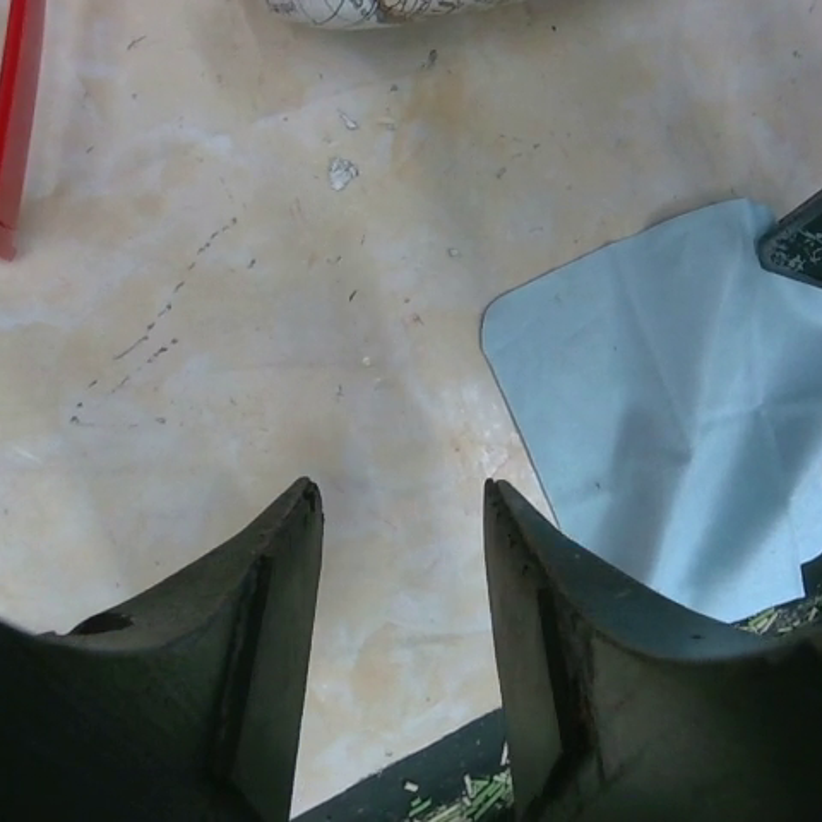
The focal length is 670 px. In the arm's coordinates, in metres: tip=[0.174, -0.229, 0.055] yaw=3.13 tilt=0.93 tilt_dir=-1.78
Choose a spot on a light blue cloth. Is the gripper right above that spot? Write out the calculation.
Light blue cloth: pixel (685, 384)
Going straight down, the gripper lands at: (367, 484)
Gap right in the picture ≈ 0.105 m
Gap up in the picture ≈ 0.030 m
Picture right, in the arm's axes = (cos(yaw), sin(yaw)) = (cos(3.13), sin(3.13)) = (-1.000, 0.012)
Picture up, in the arm's axes = (-sin(yaw), cos(yaw)) = (-0.012, -1.000)
Move = gap right · picture right + gap up · picture up = 0.105 · (-1.000, 0.012) + 0.030 · (-0.012, -1.000) = (-0.105, -0.029) m
Goal = tip + move = (0.174, -0.229) + (-0.105, -0.029) = (0.069, -0.258) m
Length of the move = √((-0.105)² + (-0.029)²) = 0.109 m
Lined up (within 0.02 m)? 0.109 ≥ 0.02, so no
